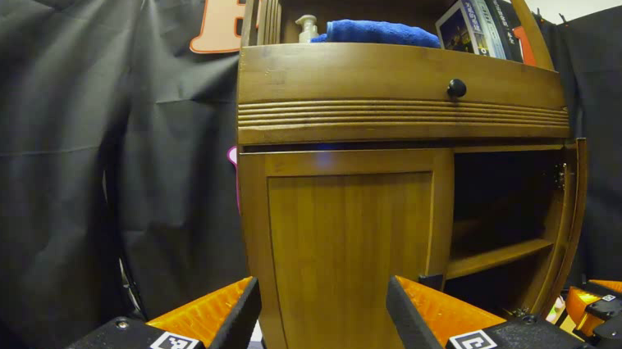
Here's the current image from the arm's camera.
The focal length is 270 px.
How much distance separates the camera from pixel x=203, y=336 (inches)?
around 3 inches
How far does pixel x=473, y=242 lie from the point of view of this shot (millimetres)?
around 408 millimetres
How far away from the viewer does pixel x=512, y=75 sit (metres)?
around 0.28 metres
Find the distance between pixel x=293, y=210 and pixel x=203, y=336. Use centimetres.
around 22 centimetres
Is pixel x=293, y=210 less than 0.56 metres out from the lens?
yes
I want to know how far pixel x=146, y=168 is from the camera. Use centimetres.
around 55 centimetres
